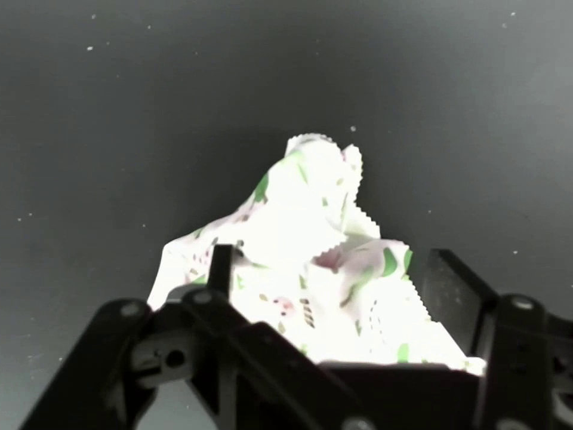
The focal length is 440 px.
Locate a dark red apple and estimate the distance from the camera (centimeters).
Not in the image.
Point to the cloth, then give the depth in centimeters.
285,287, 17 cm
